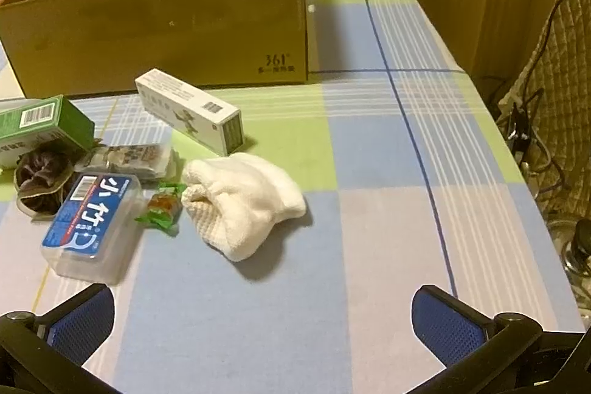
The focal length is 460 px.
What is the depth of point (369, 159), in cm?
37.6
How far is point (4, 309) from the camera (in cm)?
29.0
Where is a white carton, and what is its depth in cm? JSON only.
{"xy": [211, 122], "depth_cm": 37.0}
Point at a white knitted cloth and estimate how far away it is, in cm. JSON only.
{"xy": [235, 196], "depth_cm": 29.1}
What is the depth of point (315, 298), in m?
0.29
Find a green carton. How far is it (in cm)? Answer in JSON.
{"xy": [53, 122], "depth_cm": 33.6}
